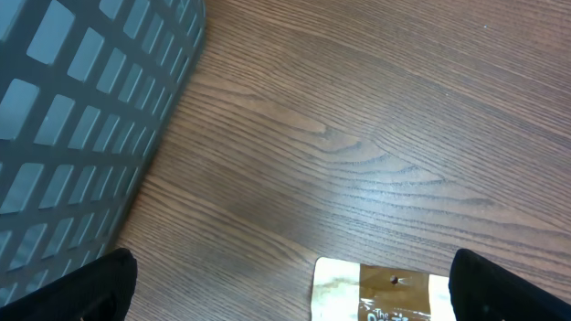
How far does the spot at pixel (x=401, y=239) sit from the spot at pixel (x=11, y=115) (millimetres)? ~307 mm
How far off is the spot at pixel (x=58, y=301) from whoever took this picture (millimetres)? Its depth is about 63 mm.
What is the direct line distance between the spot at pixel (x=294, y=56) and the spot at pixel (x=537, y=45) (millimetres)? Roughly 259 mm.
Tell me the distance from the viewpoint to the spot at pixel (x=294, y=56). Give it in millimetres. Roughly 317 mm.
For this image, determine the depth of the spot at pixel (x=415, y=188). Give it in millimetres. Around 300 mm.
How far does the camera sit from the spot at pixel (x=401, y=239) (millimetres)? Maybe 297 mm.
Compared with the spot at pixel (x=343, y=180), is the spot at pixel (x=11, y=115) farther from the camera? Write 1 for yes and 0 for no. 0
